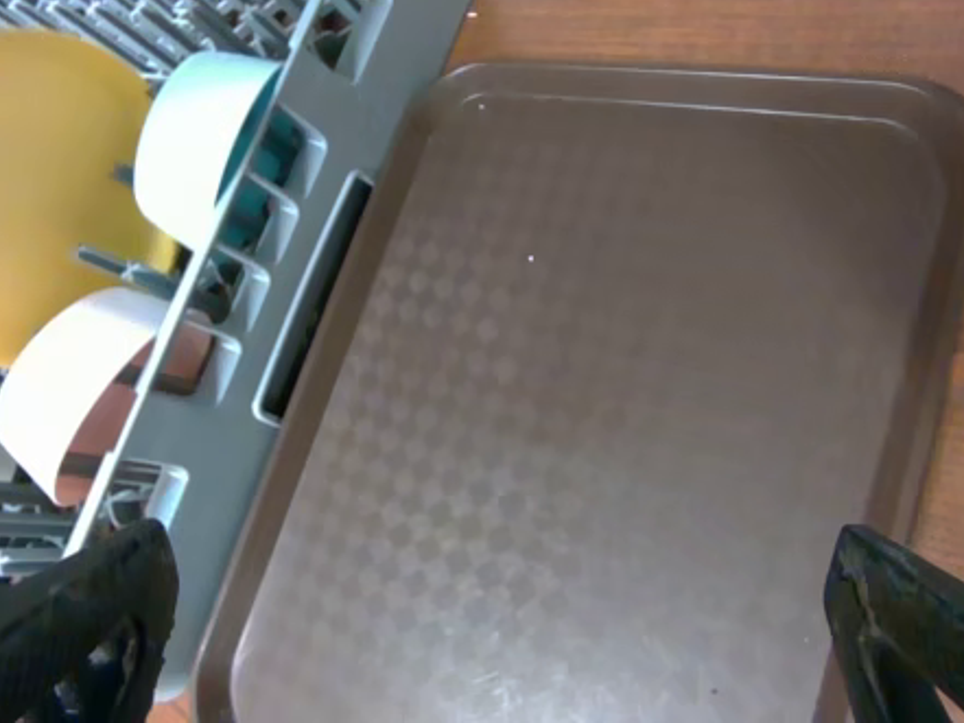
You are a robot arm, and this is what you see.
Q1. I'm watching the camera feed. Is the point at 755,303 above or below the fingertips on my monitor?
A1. In the picture, the point at 755,303 is above the fingertips.

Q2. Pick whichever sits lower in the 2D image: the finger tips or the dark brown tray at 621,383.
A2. The finger tips are lower in the 2D image.

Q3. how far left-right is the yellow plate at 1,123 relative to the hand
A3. That's 23.8 centimetres left.

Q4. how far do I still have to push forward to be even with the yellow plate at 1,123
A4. About 27.4 centimetres.

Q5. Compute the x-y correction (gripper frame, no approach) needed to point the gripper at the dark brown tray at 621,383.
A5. Shift 5.9 centimetres right and 9.1 centimetres down.

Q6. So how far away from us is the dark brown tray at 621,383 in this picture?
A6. Estimated at 33.3 centimetres.

